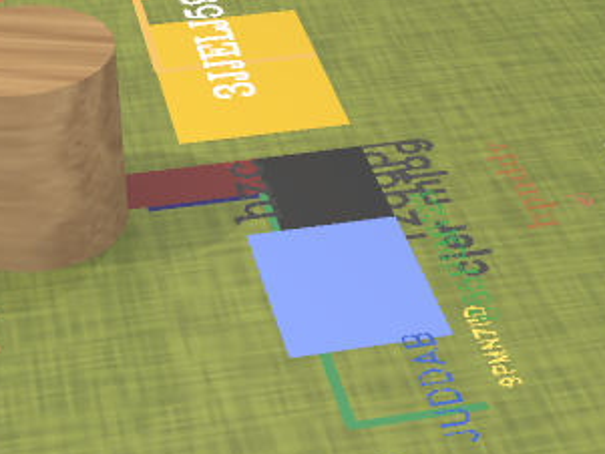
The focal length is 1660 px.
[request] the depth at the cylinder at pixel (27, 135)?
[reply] 20.1 inches.
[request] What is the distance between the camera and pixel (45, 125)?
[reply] 20.1 inches.
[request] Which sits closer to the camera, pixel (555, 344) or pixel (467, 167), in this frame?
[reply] Pixel (555, 344).
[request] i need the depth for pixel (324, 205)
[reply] 22.5 inches.
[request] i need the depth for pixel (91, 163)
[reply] 20.8 inches.
